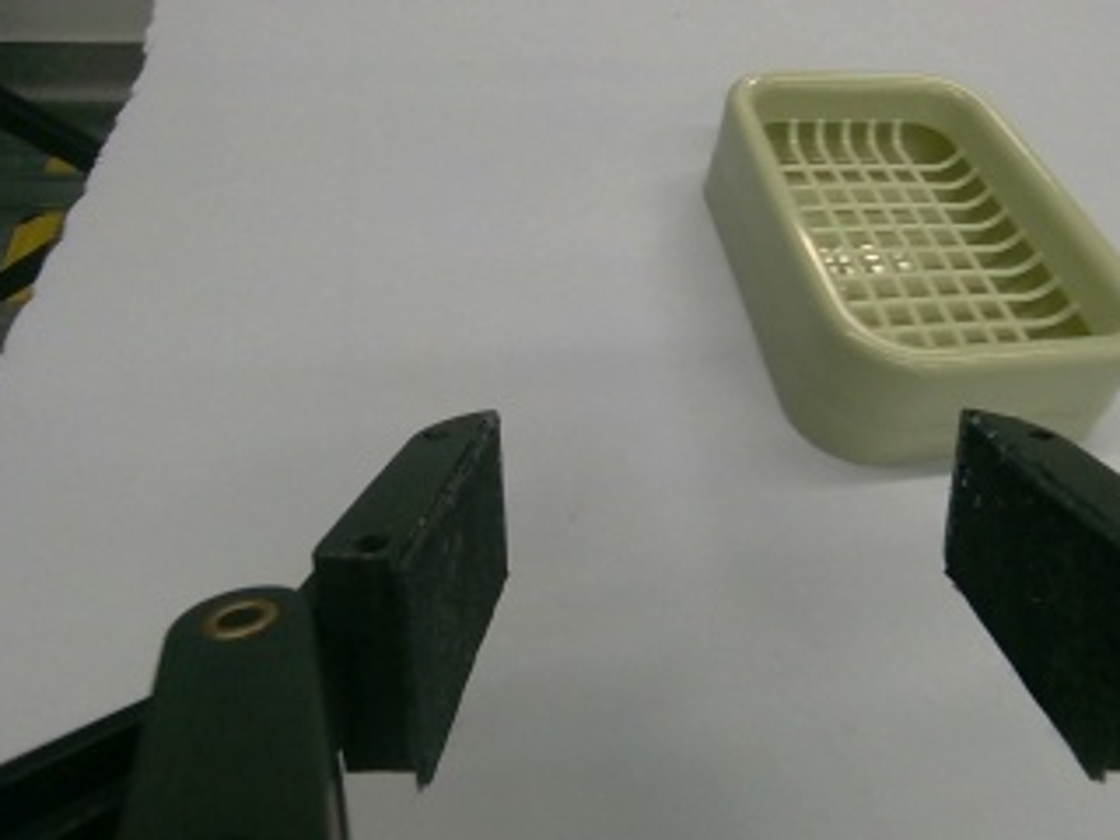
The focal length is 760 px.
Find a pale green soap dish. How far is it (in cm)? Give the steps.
Location: (943, 295)
Endpoints: (749, 317), (1068, 200)
Span in pixels = sqrt((1068 - 749)^2 + (317 - 200)^2) = 340 px
Real span: about 9.0 cm
Depth = focal length * real span / span in pixels = 760 * 9.0 / 340 = 20.1 cm
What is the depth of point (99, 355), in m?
0.179
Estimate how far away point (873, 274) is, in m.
0.200
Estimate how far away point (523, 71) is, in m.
0.276
